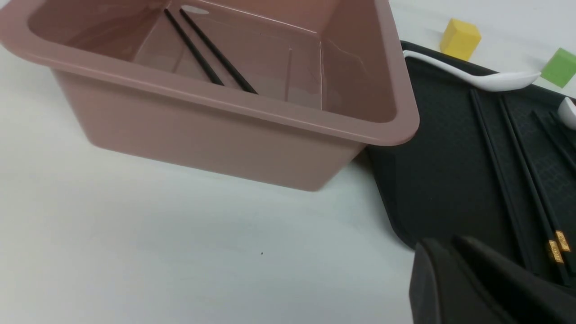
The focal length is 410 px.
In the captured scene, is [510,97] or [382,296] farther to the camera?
[510,97]

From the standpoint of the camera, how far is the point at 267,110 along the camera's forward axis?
0.206m

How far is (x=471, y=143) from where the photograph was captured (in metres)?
0.392

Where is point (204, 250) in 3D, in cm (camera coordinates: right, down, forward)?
(-5.1, 5.0, 24.3)

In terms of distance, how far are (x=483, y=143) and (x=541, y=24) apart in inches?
14.75

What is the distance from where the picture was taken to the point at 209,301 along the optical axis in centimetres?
22.3

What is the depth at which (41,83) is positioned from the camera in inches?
11.83

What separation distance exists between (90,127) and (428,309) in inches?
8.86

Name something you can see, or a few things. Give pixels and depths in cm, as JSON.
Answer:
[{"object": "bin", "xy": [225, 101], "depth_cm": 20.1}]

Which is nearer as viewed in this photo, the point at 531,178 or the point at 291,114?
the point at 291,114

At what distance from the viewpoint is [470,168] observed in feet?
1.197

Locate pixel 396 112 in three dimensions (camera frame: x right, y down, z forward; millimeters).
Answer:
(63, -32, 240)

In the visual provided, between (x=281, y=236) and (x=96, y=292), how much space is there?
0.364 feet

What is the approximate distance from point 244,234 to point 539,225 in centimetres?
24.2

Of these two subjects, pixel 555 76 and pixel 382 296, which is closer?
pixel 382 296

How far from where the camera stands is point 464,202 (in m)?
0.331

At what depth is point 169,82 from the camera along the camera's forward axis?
0.653 ft

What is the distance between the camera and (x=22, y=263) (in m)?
0.210
